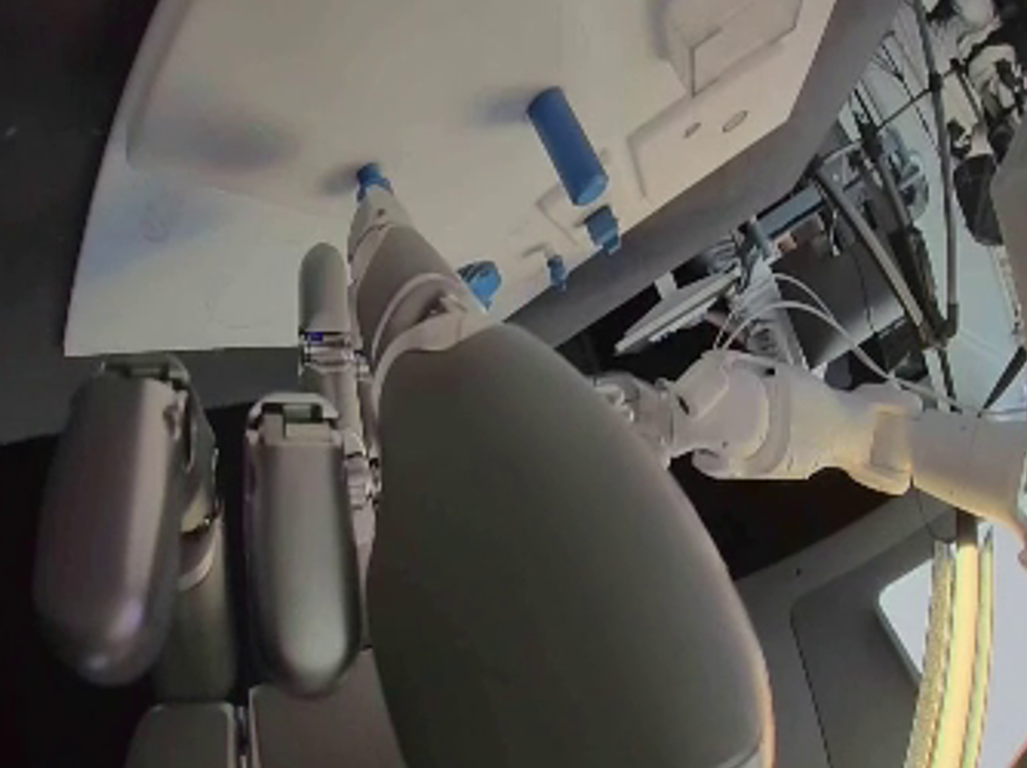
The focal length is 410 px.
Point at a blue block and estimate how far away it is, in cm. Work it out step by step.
Location: (564, 139)
Endpoints: (541, 92), (593, 197)
Size in pixels = sqrt((593 - 541)^2 + (197 - 92)^2) = 117 px
Physical size ≈ 4.0 cm
Depth = focal length * physical size / size in pixels = 410 * 4.0 / 117 = 14.0 cm
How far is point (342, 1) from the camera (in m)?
0.087
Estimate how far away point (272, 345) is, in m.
0.250
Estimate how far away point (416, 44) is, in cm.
11.0
